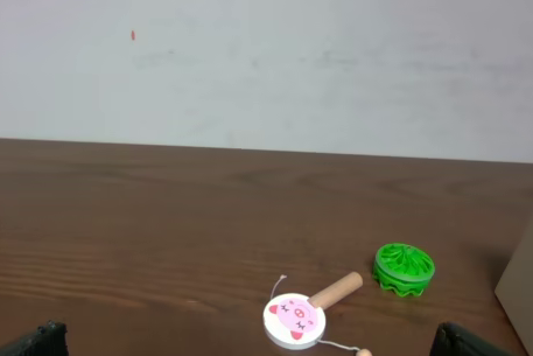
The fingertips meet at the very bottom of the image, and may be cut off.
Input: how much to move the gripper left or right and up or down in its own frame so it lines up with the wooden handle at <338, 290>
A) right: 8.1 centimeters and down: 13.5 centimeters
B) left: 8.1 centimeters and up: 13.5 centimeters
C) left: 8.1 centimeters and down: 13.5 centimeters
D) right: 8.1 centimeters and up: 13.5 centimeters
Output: A) right: 8.1 centimeters and down: 13.5 centimeters
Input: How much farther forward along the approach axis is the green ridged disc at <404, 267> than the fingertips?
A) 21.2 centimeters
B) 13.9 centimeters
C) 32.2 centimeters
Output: A) 21.2 centimeters
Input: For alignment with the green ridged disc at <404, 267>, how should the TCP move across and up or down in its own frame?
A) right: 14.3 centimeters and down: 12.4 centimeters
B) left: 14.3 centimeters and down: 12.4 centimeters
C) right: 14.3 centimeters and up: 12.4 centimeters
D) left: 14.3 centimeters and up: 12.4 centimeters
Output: A) right: 14.3 centimeters and down: 12.4 centimeters
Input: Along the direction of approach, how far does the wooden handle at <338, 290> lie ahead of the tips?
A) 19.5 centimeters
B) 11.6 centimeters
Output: A) 19.5 centimeters
